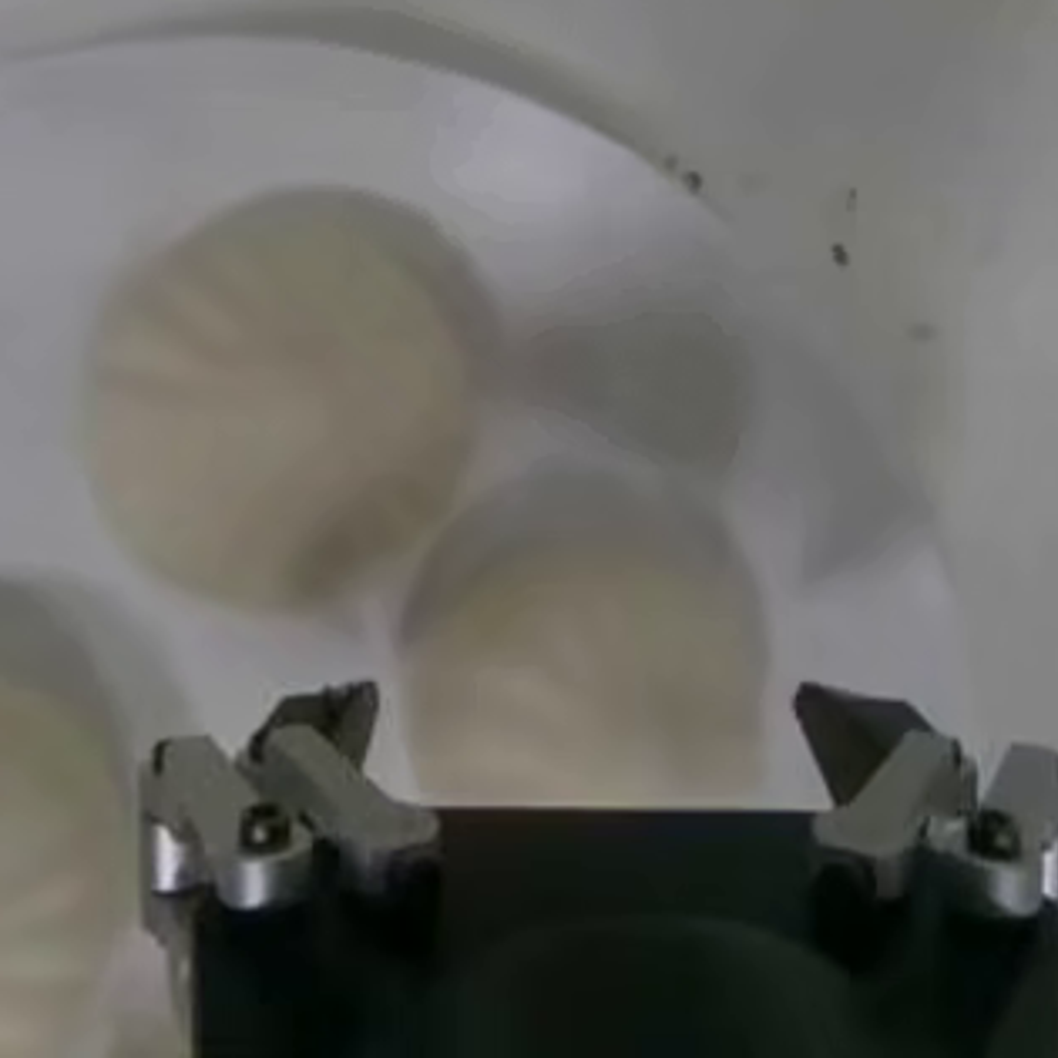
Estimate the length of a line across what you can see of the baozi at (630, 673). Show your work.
Actual size ≈ 8.7 cm
Endpoints: (404, 673), (764, 673)
Apparent size = 764 - 404 = 360 px
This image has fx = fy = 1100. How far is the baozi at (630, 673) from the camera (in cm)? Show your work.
Distance from the camera = focal length · actual size / apparent size = 1100 · 8.7 / 360 = 26.6 cm
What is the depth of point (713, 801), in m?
0.26
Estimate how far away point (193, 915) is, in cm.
14.0
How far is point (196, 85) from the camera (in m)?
0.23
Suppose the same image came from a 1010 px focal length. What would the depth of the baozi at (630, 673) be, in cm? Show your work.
Distance from the camera = focal length · actual size / apparent size = 1010 · 8.7 / 360 = 24.4 cm
